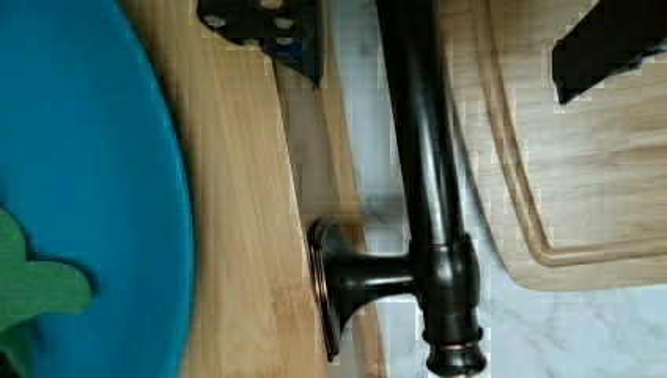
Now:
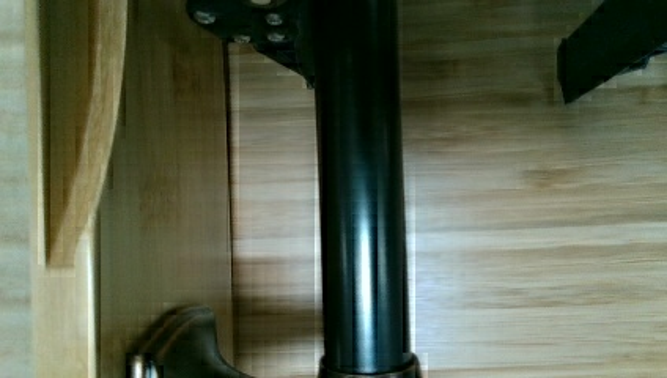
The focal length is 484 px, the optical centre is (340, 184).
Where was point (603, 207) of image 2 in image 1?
out of view
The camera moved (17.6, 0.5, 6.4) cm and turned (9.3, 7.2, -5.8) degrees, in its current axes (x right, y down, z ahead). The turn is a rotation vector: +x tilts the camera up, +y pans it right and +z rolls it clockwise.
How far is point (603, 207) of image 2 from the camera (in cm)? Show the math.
Match in image 1: out of view, so can't triangulate
Estimated depth ≈ 18.6 cm
